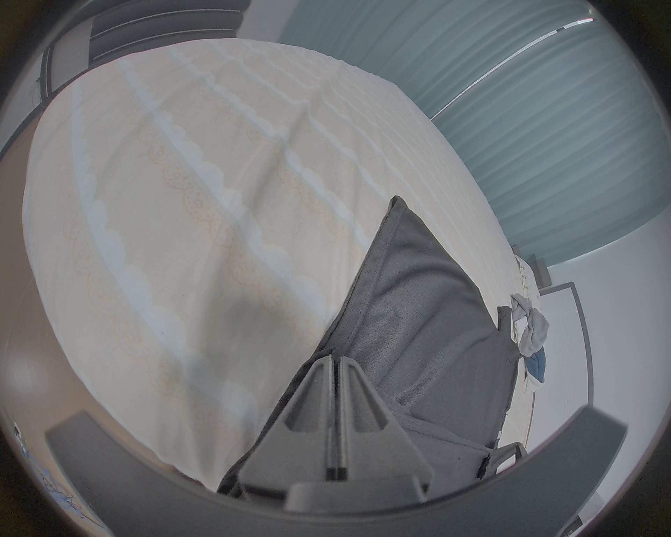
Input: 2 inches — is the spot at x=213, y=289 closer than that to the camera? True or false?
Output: False
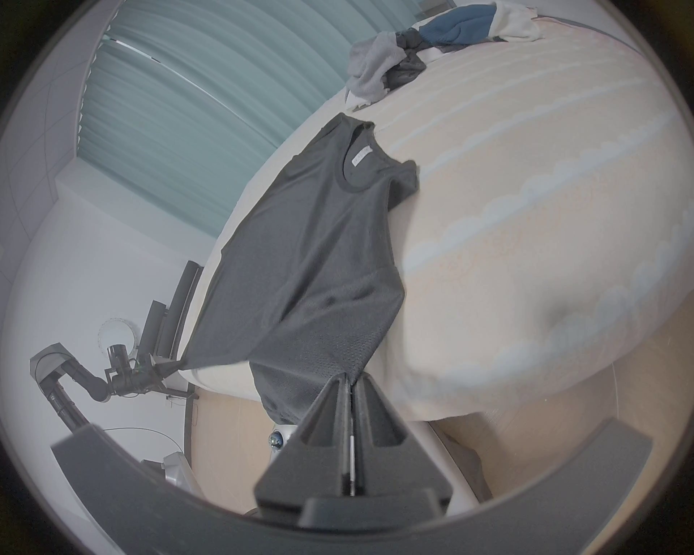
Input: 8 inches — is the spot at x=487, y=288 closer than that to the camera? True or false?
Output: True
